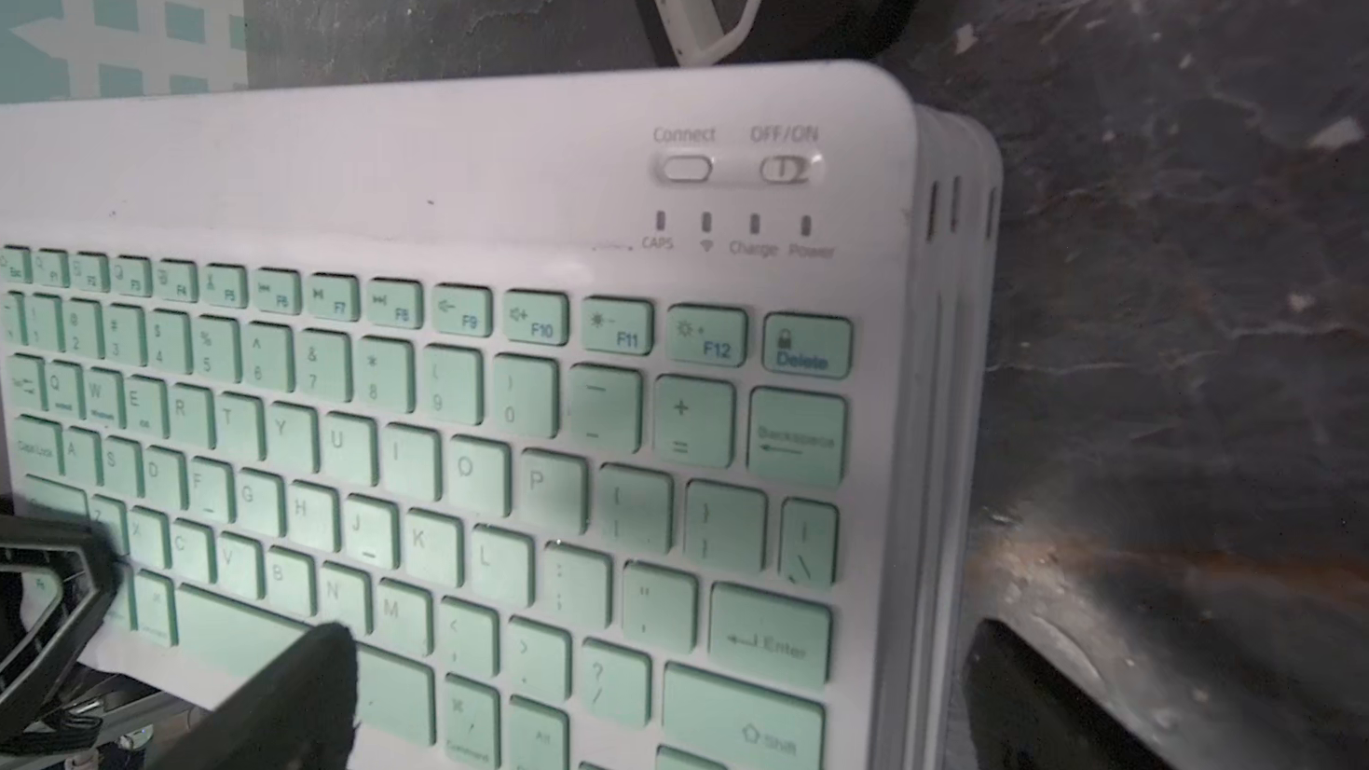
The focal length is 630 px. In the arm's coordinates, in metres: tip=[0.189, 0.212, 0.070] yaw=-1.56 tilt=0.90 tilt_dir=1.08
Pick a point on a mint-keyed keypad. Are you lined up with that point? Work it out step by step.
Mint-keyed keypad: pixel (458, 451)
Spot straight below the gripper: (722, 642)
Error right in the image ≈ -0.050 m
Error up in the image ≈ 0.025 m
Image right, in the arm's axes = (cos(yaw), sin(yaw)) = (cos(-1.56), sin(-1.56)) = (0.011, -1.000)
Image up, in the arm's axes = (-sin(yaw), cos(yaw)) = (1.000, 0.011)
Move = error right × image right + error up × image up = -0.050 × (0.011, -1.000) + 0.025 × (1.000, 0.011) = (0.024, 0.050) m
Target = tip + move = (0.189, 0.212) + (0.024, 0.050) = (0.213, 0.262) m
Distance to move = √(0.024² + 0.050²) = 0.055 m
Lined up (within 0.02 m)? 0.055 ≥ 0.02, so no
